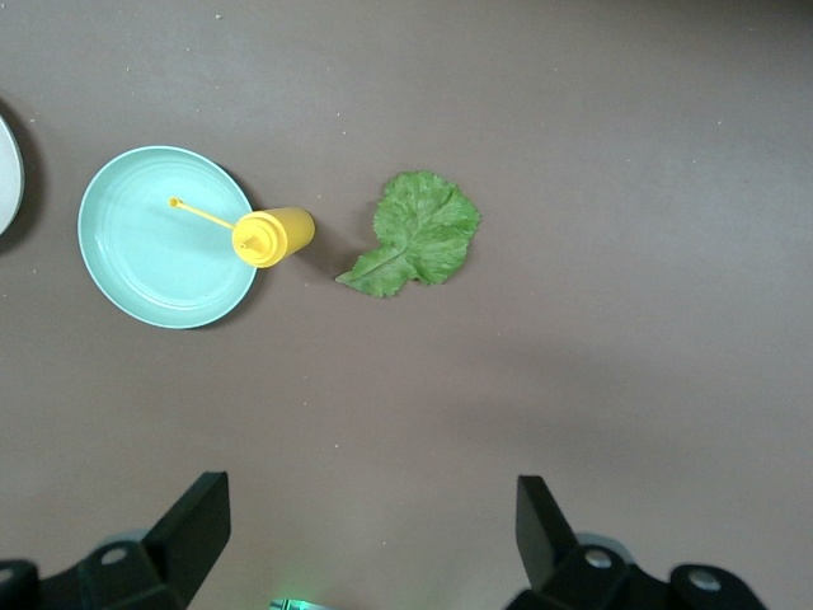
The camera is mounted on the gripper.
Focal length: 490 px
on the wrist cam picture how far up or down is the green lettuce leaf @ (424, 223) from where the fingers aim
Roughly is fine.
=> 11 cm up
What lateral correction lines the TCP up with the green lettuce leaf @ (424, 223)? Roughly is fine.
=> 3 cm to the right
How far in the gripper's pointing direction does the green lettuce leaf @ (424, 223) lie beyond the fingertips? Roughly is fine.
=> Approx. 40 cm
